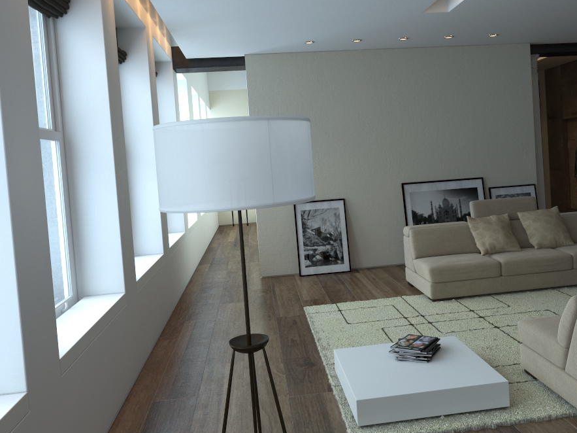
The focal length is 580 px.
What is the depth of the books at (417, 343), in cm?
392.4
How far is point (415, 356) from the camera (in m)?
3.91
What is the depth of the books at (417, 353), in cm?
391.4
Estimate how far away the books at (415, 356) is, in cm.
391.5
